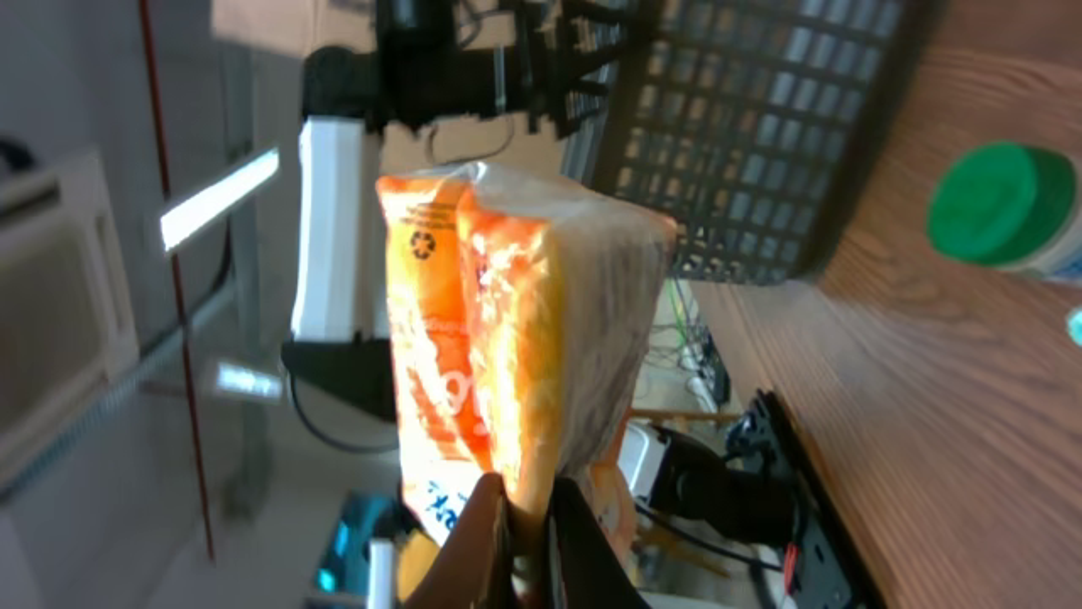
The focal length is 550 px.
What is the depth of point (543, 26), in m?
0.448
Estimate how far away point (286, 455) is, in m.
4.479
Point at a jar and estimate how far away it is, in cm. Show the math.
Position in the image: (1005, 219)
Edges: (1001, 269), (1024, 146)
Apparent size = √((1024 - 1001)² + (269 - 146)²) = 125 px
Real size ≈ 6.2 cm
Depth = focal length × real size / apparent size = 550 × 6.2 / 125 = 27.3 cm
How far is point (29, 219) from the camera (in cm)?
177.2
